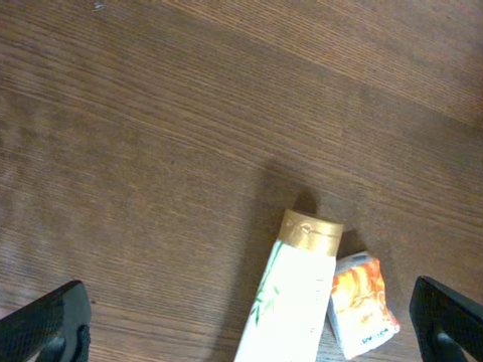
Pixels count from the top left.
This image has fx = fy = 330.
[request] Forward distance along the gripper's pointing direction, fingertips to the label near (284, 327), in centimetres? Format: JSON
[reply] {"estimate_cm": 10.0}
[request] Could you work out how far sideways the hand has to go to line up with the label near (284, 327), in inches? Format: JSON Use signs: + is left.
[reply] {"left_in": -1.0}
